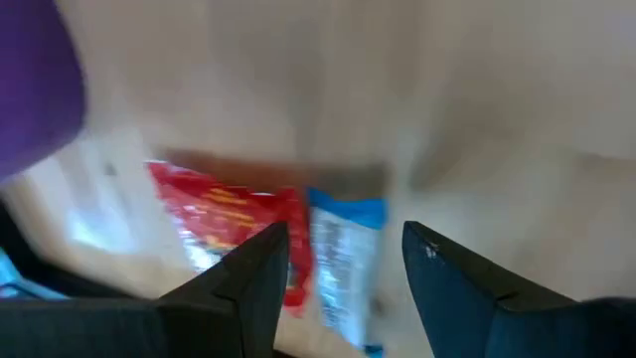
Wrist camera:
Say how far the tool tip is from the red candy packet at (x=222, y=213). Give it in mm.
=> 59 mm
